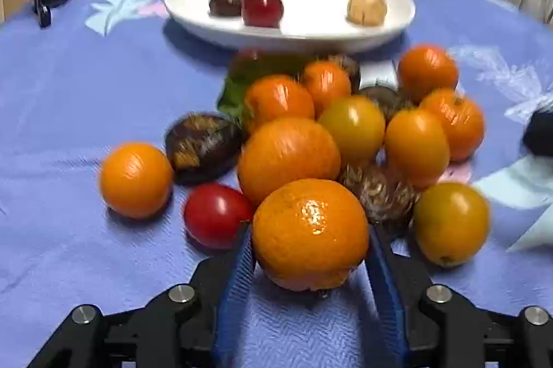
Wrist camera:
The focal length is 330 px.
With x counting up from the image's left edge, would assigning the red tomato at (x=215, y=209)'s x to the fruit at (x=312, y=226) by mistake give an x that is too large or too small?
too small

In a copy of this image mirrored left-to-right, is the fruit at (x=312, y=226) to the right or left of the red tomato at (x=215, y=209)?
left

